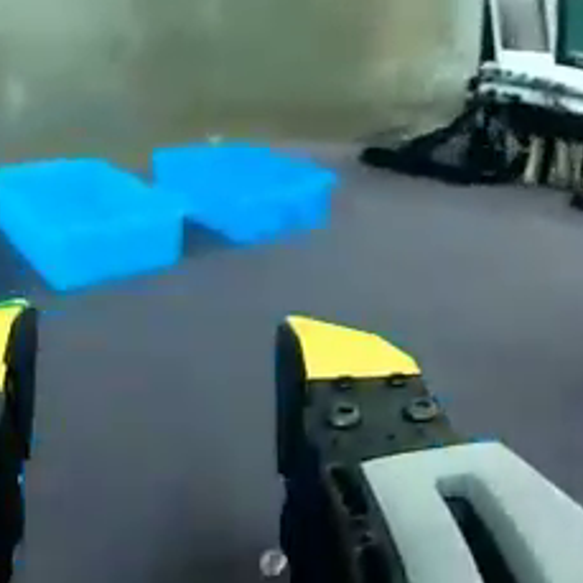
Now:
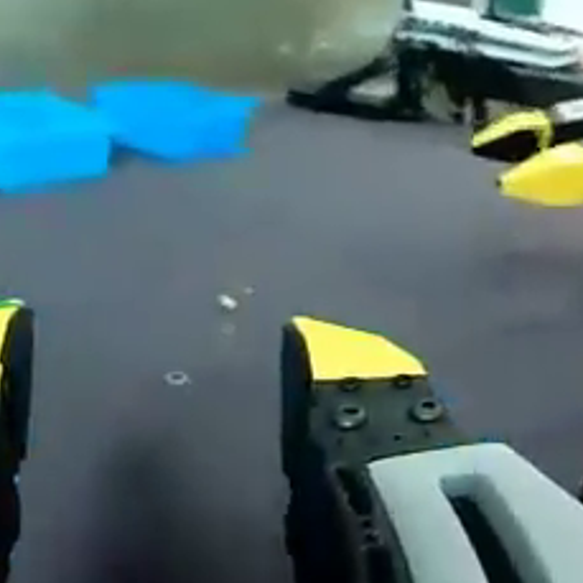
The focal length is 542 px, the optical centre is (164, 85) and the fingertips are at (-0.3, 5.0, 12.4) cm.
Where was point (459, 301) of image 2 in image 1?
[563, 411]
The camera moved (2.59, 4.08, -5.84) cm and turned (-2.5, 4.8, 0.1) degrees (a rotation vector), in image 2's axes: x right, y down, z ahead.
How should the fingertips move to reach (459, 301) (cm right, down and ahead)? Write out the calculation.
Same point in image 1: (563, 411)
Lens distortion: too large to triangulate
Estimated depth ~ 26.3 cm
Right of the camera ~ 17.2 cm
Down from the camera ~ 12.6 cm
Offset = (right, down, depth) - fingertips = (17.2, 12.6, 26.3) - (-0.3, 5.0, 12.4) = (17.5, 7.6, 13.9) cm
Between the fingers? no
